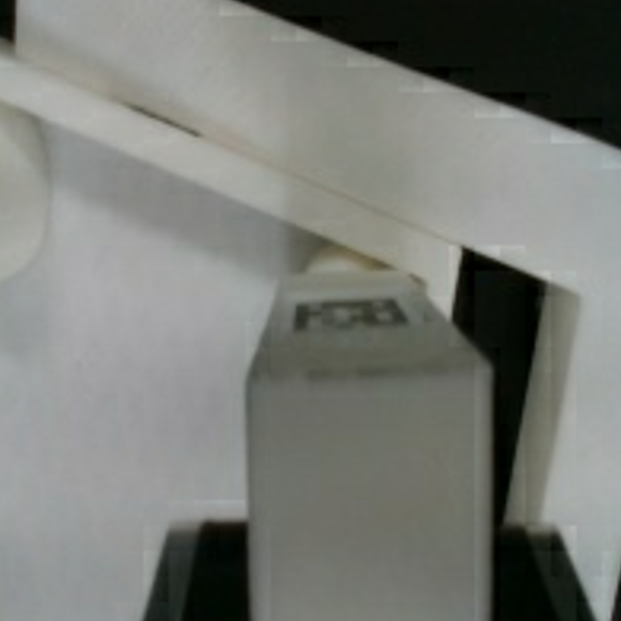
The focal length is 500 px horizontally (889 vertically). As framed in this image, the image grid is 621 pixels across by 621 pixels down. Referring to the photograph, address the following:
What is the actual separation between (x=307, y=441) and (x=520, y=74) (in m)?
0.10

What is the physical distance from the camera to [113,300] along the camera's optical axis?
0.16 metres

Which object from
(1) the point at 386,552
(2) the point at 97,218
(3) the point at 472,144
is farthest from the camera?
(2) the point at 97,218

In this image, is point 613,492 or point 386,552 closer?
point 386,552

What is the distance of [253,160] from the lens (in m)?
0.13

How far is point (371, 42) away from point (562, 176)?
5.6 centimetres

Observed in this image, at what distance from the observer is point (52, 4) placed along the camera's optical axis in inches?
5.20

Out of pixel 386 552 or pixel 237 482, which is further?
pixel 237 482

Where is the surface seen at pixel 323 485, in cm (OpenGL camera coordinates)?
(0.2, -1.2, -6.3)

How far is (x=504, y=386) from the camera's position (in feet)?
0.48

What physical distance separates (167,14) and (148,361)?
0.217ft

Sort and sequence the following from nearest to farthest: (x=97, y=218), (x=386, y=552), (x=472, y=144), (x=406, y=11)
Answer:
(x=386, y=552) → (x=472, y=144) → (x=406, y=11) → (x=97, y=218)

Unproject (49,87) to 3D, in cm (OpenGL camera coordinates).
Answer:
(-6.8, 3.3, -13.4)

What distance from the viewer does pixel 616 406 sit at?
11.9 centimetres

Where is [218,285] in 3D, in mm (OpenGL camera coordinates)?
(-29, 4, -157)

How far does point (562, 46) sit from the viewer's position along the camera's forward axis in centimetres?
13.3

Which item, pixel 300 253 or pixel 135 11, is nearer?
pixel 135 11

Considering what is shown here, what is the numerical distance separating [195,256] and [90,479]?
58mm

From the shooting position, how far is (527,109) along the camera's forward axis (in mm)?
137

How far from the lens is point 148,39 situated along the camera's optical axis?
128mm

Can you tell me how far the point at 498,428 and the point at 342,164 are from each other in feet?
0.22

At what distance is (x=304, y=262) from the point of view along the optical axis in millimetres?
151
